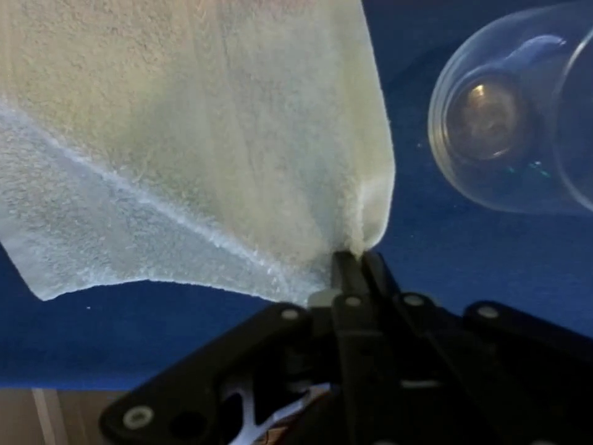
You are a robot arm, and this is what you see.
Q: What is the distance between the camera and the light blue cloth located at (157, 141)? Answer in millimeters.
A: Approx. 215 mm
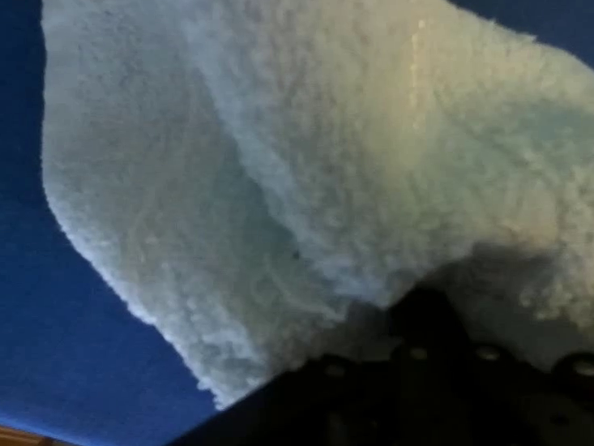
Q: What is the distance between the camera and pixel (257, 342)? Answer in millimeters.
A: Approx. 143 mm
